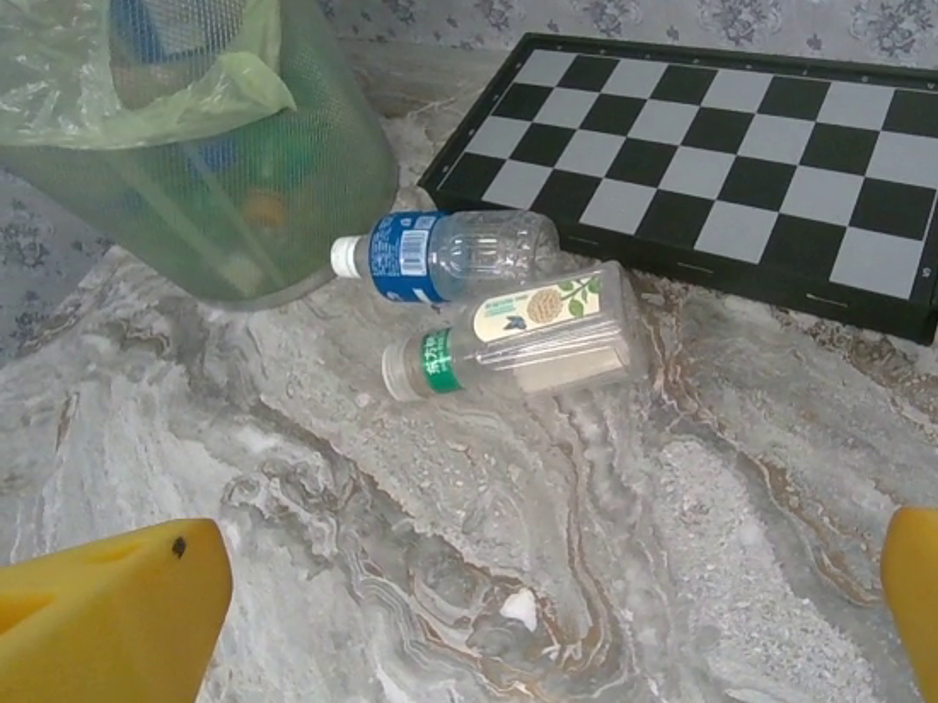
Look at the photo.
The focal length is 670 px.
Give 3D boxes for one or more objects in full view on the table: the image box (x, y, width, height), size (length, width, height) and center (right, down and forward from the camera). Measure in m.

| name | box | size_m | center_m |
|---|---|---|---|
| clear plastic bottle | [382, 261, 268, 140] | [0.162, 0.051, 0.065] | [0.026, 0.002, 0.408] |

